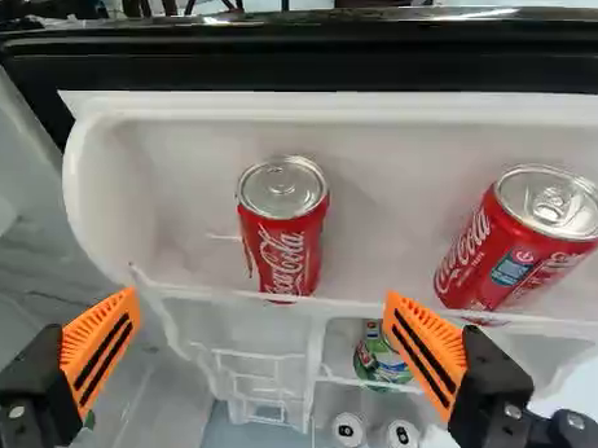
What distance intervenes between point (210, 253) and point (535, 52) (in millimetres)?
237

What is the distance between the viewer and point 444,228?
0.23 m

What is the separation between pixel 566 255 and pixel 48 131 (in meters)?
0.33

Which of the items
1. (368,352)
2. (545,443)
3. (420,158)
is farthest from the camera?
(368,352)

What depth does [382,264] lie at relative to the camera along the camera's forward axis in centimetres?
25.3

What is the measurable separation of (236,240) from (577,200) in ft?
0.71

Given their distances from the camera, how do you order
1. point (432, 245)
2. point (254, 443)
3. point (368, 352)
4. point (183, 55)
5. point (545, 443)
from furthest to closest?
point (254, 443) > point (368, 352) > point (432, 245) > point (183, 55) > point (545, 443)

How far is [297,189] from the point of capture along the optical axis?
17.8 centimetres

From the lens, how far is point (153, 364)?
0.63 metres

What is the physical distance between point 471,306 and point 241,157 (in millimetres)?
184

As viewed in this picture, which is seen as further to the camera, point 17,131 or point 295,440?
point 295,440

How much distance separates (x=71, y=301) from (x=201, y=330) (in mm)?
300

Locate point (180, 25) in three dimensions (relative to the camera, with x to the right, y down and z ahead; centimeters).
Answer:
(-6.1, -10.3, 15.4)

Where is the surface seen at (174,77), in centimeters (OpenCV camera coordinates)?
(-6.9, -8.1, 16.5)

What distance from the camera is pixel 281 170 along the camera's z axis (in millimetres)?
188

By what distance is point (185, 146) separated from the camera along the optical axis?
0.20 metres

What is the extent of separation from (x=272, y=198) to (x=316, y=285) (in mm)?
96

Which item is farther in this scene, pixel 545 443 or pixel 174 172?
pixel 174 172

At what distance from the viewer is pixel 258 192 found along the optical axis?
178mm

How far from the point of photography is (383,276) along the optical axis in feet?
0.82

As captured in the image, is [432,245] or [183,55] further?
[432,245]

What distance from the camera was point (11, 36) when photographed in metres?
0.15

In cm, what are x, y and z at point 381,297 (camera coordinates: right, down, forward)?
(6.2, 5.6, 24.2)
